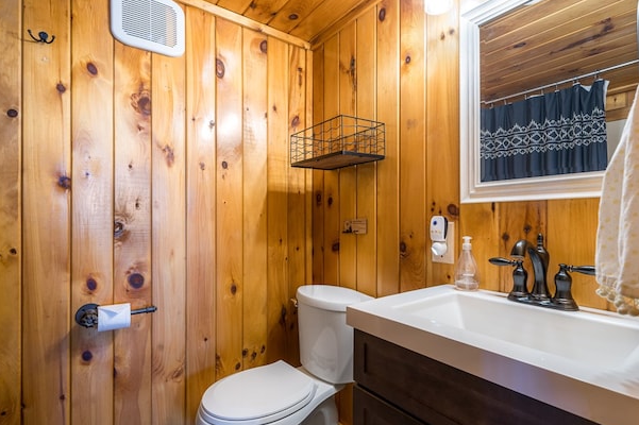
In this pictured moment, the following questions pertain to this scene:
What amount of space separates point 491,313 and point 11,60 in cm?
184

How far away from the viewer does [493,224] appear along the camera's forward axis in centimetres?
105

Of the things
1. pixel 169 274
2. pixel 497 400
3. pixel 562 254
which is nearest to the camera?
pixel 497 400

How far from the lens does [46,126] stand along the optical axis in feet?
3.87

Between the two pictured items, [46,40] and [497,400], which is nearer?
[497,400]

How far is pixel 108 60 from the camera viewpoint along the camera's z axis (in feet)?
4.27

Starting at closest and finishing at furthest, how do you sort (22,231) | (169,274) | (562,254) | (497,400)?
(497,400) → (562,254) → (22,231) → (169,274)

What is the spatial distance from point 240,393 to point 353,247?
31.6 inches

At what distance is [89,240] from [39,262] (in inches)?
6.6

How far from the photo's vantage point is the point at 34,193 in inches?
45.4

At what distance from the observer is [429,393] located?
2.25 feet

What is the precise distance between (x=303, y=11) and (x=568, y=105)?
1.26 meters

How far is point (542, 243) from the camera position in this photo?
0.91 metres

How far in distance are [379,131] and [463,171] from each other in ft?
1.54

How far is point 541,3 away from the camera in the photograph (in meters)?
0.97

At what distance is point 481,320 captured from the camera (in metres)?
0.97

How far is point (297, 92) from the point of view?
184 cm

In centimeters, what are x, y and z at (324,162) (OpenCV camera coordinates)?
(3, -24, 153)

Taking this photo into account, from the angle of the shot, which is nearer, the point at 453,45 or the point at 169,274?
the point at 453,45

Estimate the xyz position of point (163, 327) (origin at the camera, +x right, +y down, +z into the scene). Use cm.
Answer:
(-69, 51, 138)

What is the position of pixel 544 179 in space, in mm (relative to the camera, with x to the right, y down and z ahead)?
(667, -99, 937)

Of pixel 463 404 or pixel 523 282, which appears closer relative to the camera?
pixel 463 404

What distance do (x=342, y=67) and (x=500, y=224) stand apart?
1128mm
